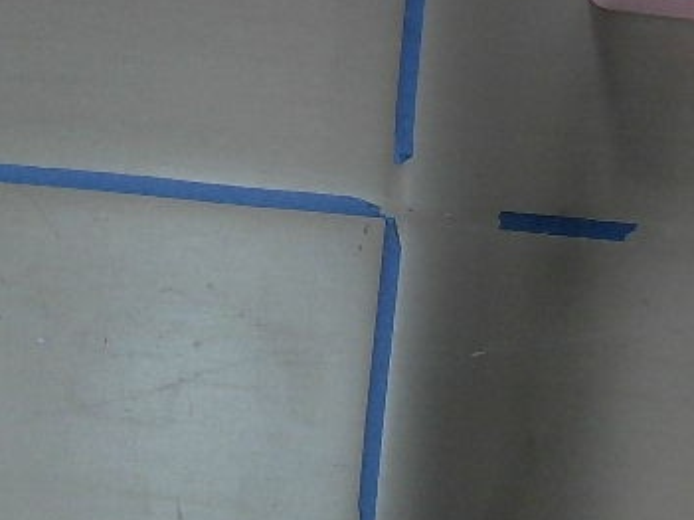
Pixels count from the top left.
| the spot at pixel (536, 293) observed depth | 49.0 cm |
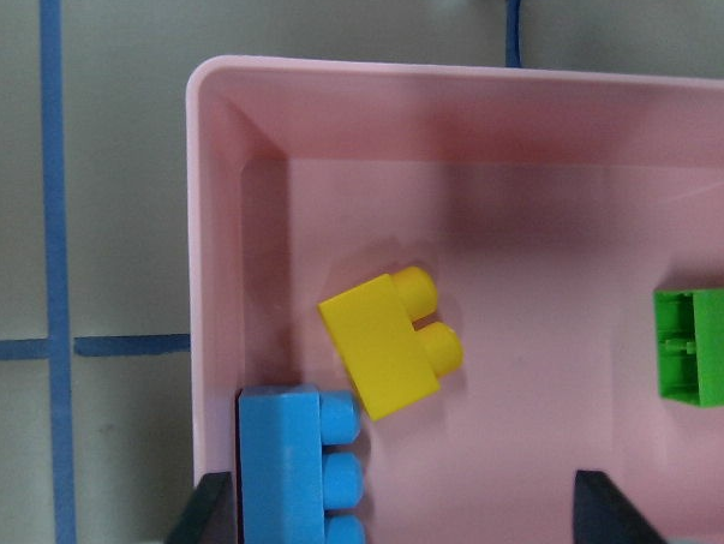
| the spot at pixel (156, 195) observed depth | 28.7 cm |
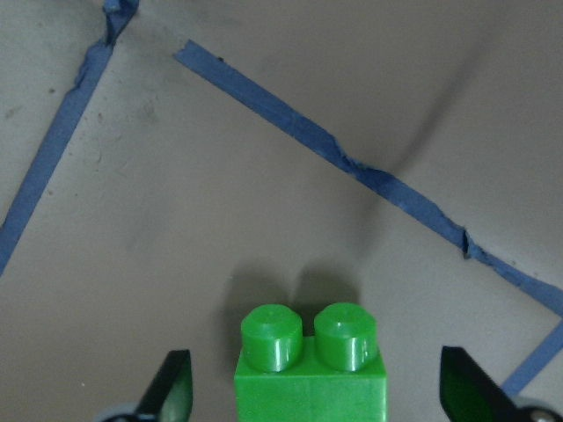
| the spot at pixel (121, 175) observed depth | 18.3 cm |
